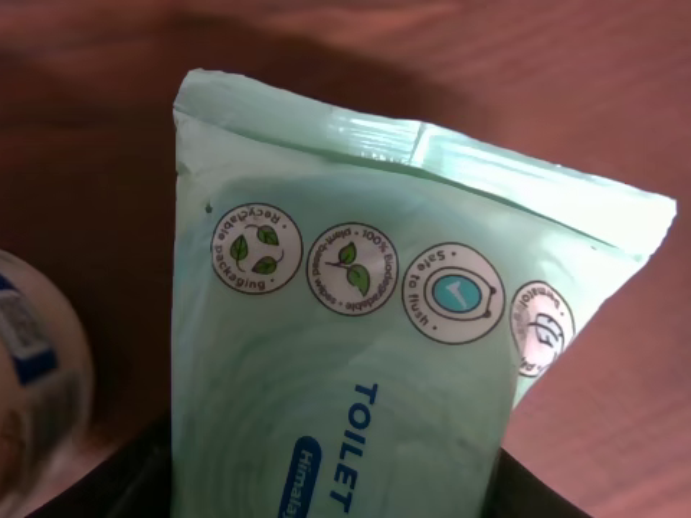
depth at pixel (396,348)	6.6 centimetres
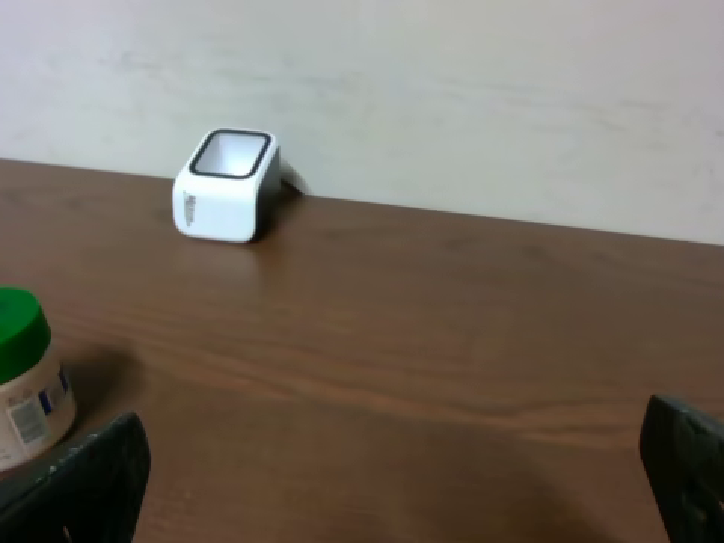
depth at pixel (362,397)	32.7 centimetres
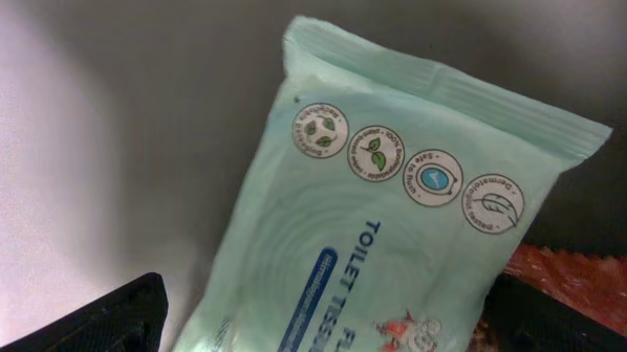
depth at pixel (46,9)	12.2 centimetres
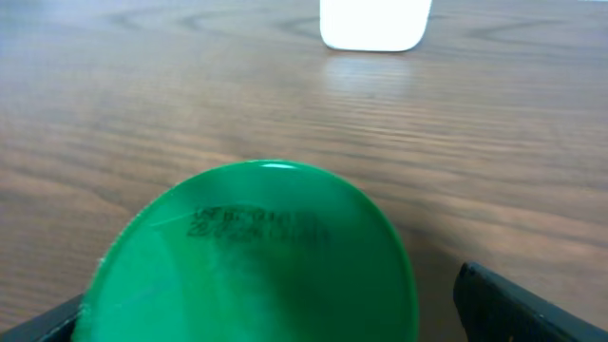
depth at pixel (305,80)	24.9 centimetres
